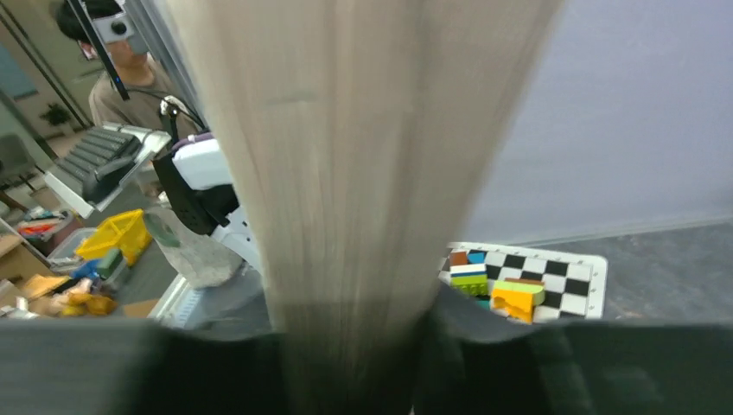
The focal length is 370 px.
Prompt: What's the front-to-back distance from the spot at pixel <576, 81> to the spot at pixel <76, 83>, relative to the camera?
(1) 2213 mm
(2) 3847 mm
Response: 1

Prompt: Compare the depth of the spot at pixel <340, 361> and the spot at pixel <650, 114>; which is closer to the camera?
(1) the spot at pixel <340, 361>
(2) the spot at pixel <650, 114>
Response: 1

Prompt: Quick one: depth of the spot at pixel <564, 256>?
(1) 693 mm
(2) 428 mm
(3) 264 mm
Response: 1

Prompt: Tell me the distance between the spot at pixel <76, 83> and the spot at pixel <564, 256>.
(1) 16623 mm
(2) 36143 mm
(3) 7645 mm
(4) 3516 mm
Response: 4

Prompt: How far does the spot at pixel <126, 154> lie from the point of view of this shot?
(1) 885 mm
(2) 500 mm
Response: 2

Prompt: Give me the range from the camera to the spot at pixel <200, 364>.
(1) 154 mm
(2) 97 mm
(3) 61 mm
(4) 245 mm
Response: 3

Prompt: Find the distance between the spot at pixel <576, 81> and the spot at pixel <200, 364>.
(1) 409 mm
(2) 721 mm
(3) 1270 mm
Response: 2

